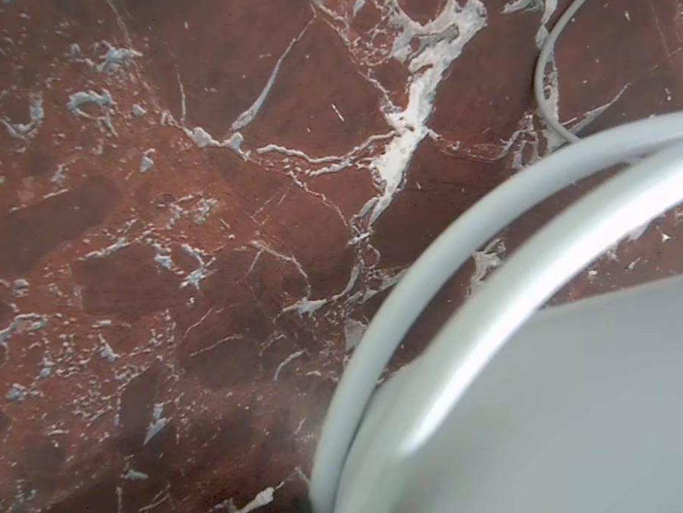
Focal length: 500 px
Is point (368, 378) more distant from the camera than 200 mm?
No.

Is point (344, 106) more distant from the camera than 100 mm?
Yes.

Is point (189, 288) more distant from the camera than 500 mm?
No.

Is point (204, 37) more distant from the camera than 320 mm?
No.

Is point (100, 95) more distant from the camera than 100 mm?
Yes.

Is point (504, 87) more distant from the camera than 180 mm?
Yes.

